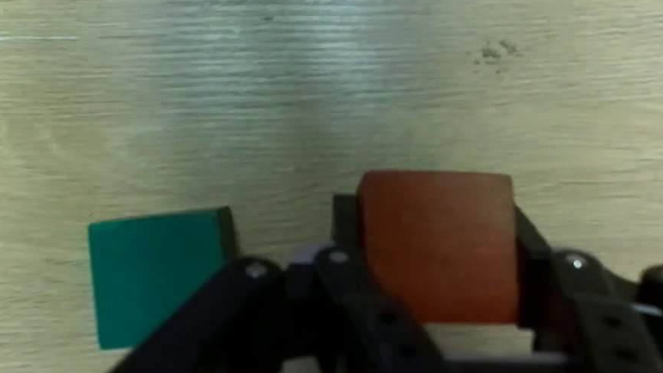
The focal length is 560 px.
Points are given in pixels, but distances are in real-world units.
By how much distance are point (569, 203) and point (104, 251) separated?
8.74 inches

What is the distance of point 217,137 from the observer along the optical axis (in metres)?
0.27

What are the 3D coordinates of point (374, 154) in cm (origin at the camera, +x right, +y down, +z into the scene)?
(2.1, -1.6, 28.0)

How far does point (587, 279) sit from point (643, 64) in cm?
21.4

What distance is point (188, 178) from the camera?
0.27 metres

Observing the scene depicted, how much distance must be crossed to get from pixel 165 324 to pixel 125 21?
0.21m

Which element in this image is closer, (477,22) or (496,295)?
(496,295)

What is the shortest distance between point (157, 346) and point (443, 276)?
0.244 feet

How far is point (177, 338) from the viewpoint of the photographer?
10.1 cm

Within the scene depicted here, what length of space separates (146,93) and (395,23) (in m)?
0.13

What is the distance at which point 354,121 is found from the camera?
11.00 inches

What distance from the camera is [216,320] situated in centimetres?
10.6

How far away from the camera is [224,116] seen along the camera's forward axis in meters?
0.27

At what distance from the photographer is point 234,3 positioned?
27.5 cm

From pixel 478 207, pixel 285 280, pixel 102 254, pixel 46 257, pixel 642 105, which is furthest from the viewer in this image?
pixel 642 105

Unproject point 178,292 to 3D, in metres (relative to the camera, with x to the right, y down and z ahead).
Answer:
(-0.055, 0.038, 0.196)

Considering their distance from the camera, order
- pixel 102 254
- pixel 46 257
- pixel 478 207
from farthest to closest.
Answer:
pixel 46 257
pixel 102 254
pixel 478 207

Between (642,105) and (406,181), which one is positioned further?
(642,105)

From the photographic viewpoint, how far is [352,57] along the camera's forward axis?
11.00 inches

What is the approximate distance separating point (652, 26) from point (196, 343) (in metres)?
0.29

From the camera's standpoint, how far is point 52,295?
267mm

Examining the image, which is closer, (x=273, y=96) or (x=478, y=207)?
(x=478, y=207)

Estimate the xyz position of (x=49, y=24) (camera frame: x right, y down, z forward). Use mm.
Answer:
(-138, -80, 268)
